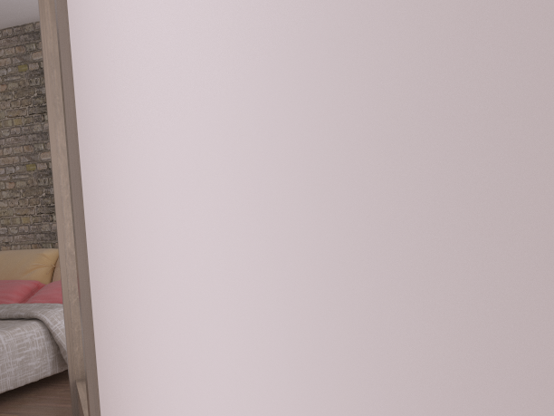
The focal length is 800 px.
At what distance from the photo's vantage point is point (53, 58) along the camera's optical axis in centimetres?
405

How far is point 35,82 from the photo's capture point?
790 centimetres

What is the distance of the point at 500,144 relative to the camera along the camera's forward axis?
241mm

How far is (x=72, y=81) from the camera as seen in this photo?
2222mm

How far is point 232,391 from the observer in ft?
2.00

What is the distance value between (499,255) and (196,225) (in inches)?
18.3

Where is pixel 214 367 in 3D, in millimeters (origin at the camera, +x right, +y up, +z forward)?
(-53, -133, 669)

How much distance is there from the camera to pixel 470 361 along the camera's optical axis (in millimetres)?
268

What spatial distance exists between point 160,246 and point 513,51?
0.70m

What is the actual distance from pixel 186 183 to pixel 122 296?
694mm

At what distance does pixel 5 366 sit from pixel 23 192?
2764 millimetres

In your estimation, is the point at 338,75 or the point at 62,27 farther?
the point at 62,27

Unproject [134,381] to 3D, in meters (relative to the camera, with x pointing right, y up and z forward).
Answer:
(-0.23, -0.28, 1.29)

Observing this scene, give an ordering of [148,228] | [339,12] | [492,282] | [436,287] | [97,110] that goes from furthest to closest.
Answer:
[97,110] > [148,228] > [339,12] > [436,287] > [492,282]

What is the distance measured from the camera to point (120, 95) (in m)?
1.16

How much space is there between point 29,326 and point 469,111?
6.14m

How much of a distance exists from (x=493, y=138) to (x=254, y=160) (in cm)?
27

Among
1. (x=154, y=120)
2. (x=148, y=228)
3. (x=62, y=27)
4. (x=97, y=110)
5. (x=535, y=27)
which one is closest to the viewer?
(x=535, y=27)

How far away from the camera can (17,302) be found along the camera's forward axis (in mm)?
7258

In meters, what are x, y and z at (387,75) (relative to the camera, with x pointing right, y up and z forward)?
(0.04, 0.05, 0.31)

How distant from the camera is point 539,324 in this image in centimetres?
23

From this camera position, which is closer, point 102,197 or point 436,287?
point 436,287

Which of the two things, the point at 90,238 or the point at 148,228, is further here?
the point at 90,238
